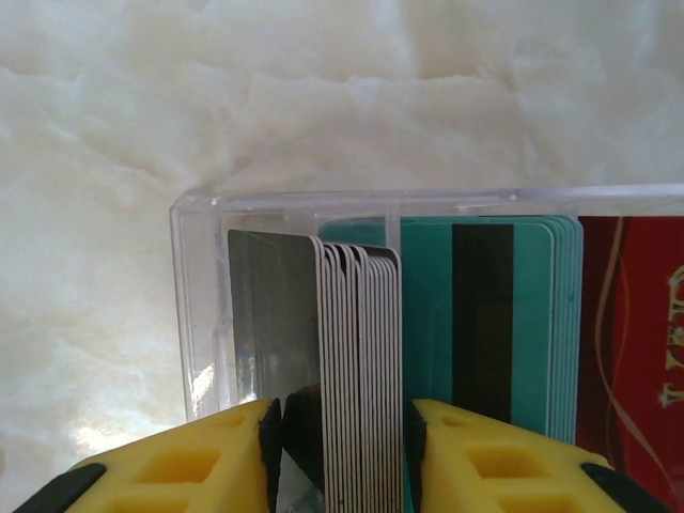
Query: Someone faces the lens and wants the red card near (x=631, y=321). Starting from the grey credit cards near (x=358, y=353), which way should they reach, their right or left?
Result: left
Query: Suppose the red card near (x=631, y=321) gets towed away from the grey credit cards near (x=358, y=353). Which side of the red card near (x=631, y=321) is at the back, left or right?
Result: left
